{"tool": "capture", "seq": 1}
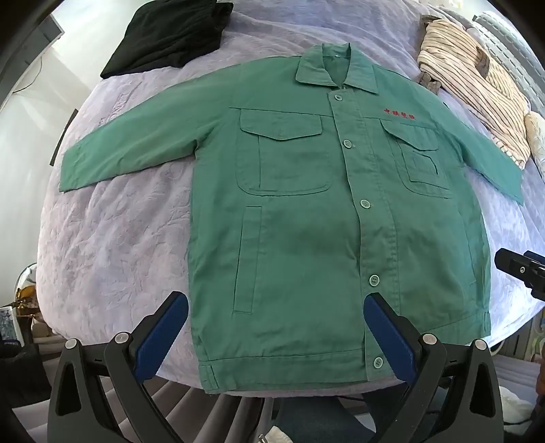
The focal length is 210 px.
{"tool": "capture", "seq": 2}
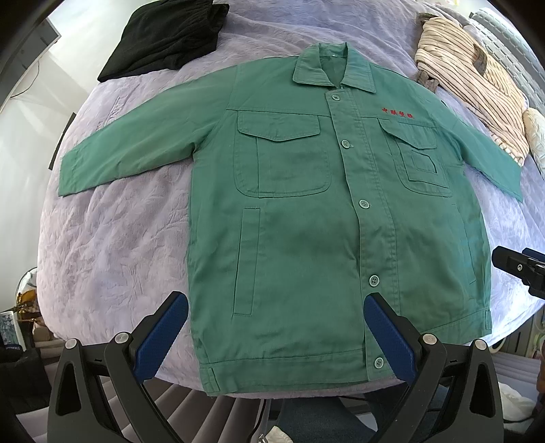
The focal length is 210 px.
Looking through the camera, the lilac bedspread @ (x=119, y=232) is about 31.0 cm away.
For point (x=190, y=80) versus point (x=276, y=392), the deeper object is point (x=190, y=80).
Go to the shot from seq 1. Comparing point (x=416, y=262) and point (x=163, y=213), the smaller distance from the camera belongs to point (x=416, y=262).
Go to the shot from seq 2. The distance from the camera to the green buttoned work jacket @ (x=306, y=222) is 27.7 cm.
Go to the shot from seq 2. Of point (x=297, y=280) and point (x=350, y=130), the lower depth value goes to point (x=297, y=280).
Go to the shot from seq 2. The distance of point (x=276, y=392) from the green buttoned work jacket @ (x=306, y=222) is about 24.3 cm.
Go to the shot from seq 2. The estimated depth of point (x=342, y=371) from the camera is 22.0 cm.
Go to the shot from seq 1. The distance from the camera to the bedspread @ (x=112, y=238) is 30.7 cm.
